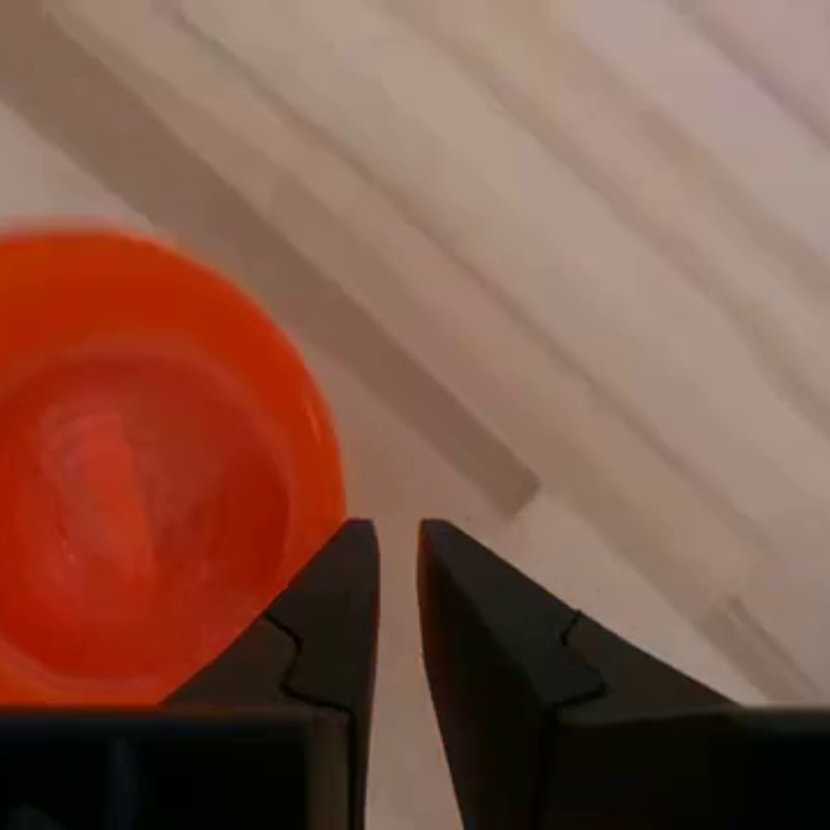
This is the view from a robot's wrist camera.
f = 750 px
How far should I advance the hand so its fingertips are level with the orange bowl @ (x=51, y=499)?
The orange bowl @ (x=51, y=499) is 8 cm ahead.
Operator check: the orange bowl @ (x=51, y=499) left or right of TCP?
Left, no doubt.
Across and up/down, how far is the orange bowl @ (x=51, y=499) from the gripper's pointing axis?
Move the gripper 8 cm left and 3 cm down.
